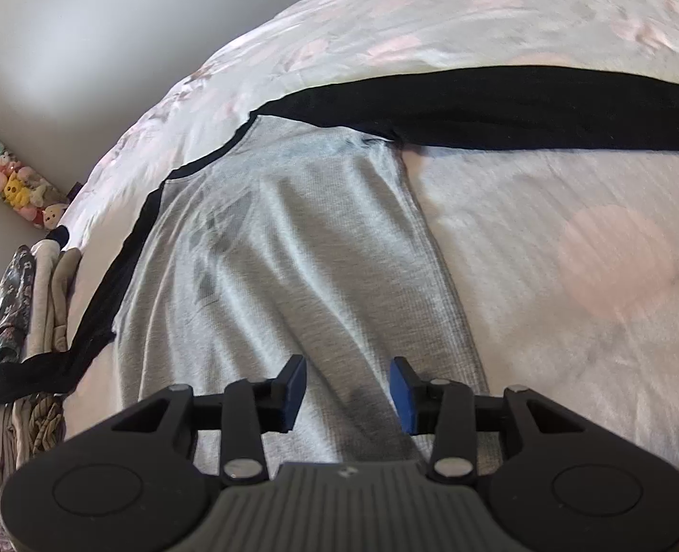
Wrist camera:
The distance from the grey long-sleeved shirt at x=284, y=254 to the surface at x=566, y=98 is 24.8 centimetres.
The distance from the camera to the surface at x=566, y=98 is 20.0 centimetres.
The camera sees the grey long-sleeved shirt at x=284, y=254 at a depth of 27.0 centimetres.
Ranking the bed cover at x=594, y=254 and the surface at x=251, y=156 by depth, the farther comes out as the surface at x=251, y=156.
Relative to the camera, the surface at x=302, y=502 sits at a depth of 4.7 centimetres.
